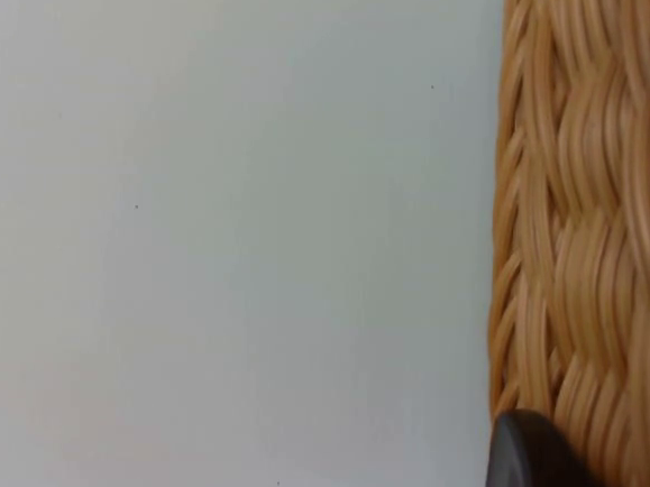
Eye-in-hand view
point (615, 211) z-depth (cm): 9.7
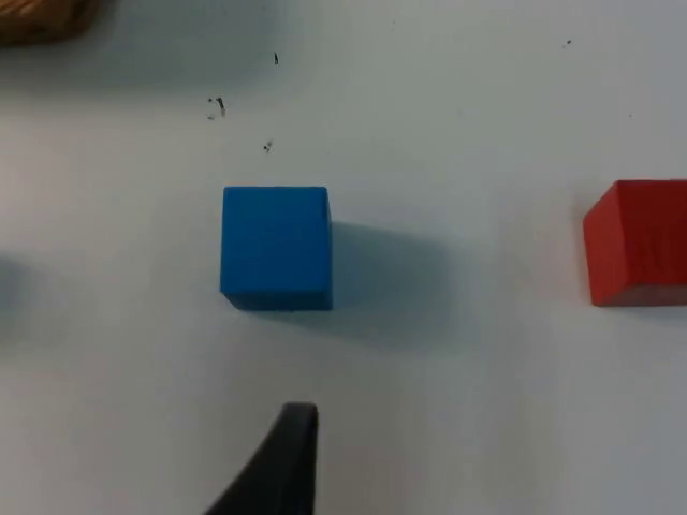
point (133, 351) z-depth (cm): 34.2
